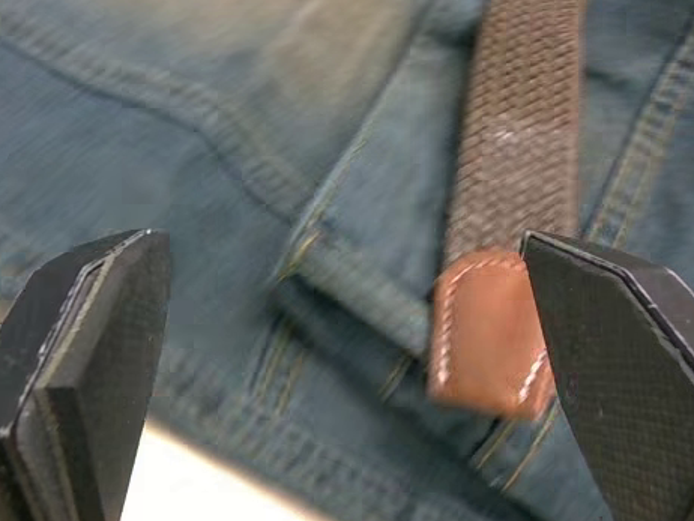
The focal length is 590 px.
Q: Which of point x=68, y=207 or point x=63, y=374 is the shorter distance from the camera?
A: Point x=63, y=374.
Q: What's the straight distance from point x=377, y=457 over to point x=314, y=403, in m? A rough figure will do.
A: 0.02 m.
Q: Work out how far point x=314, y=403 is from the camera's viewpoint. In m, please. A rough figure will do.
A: 0.16 m.
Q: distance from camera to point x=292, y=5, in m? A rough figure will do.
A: 0.21 m.
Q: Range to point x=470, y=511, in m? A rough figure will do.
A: 0.15 m.
